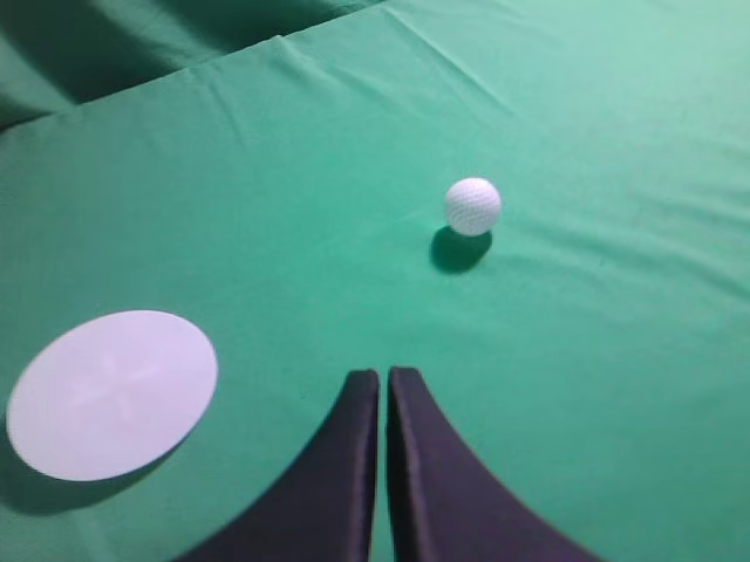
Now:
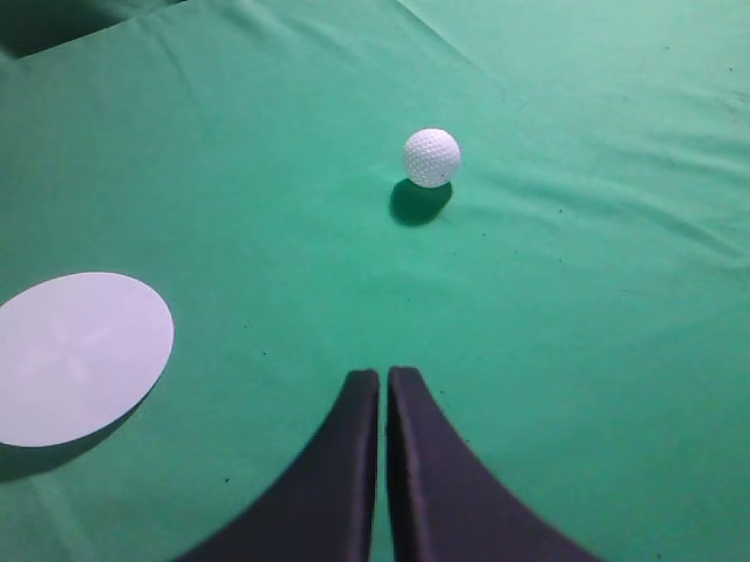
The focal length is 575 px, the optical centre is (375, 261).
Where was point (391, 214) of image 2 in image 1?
[431, 261]
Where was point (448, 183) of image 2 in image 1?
[488, 231]
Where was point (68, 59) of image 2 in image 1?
[126, 105]
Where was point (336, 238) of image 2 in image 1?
[376, 283]
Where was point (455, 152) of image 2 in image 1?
[496, 202]
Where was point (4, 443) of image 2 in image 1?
[48, 476]
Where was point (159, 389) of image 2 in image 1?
[200, 428]
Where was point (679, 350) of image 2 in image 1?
[726, 411]
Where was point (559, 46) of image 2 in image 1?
[600, 98]
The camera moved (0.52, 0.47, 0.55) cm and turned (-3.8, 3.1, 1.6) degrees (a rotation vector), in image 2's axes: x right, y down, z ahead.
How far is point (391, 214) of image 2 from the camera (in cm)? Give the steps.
In image 1: (431, 261)
Lens distortion: small
With the camera's turn undone = (431, 261) rotated by (3.8, -3.1, -1.6) degrees = (399, 222)
Shift in x = 399 - 391 = 8 px, too small to triangulate
Estimated depth ≈ 39.2 cm
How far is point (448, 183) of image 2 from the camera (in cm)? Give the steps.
In image 1: (488, 231)
Lens distortion: small
With the camera's turn undone = (488, 231) rotated by (3.8, -3.1, -1.6) degrees = (455, 190)
Shift in x = 455 - 448 = 7 px, too small to triangulate
Estimated depth ≈ 40.5 cm
